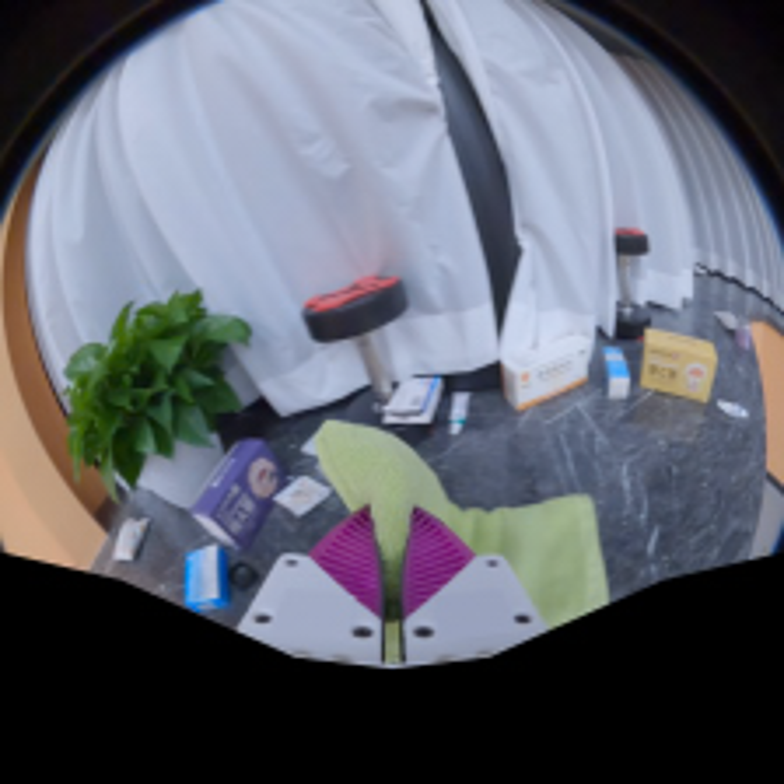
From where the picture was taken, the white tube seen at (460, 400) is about 22.4 inches away.
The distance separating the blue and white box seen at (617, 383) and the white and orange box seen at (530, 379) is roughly 6.8 inches.
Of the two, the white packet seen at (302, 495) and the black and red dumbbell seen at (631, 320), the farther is the black and red dumbbell.
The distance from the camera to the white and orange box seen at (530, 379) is 18.9 inches.
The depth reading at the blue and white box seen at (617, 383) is 16.9 inches.
